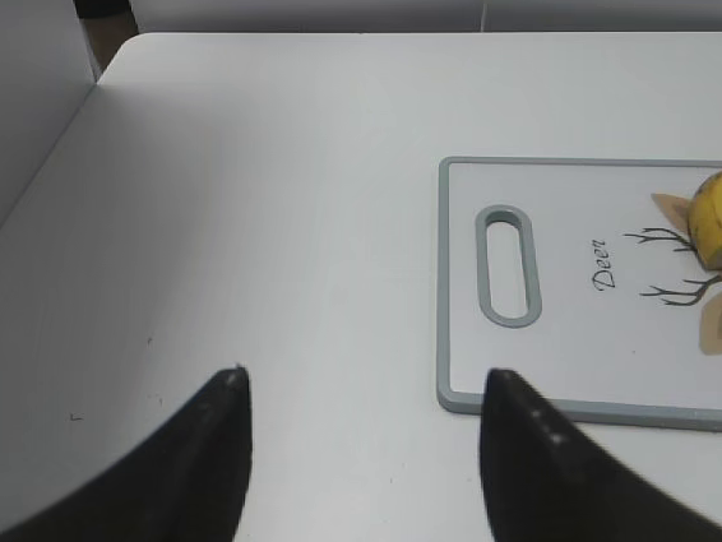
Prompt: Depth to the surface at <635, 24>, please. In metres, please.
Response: 0.686

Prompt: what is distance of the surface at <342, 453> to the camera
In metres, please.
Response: 0.368

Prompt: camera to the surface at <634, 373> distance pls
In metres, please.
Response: 0.386

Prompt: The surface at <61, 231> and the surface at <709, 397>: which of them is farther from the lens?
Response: surface at <61, 231>

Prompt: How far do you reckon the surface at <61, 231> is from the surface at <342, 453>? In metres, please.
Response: 0.301

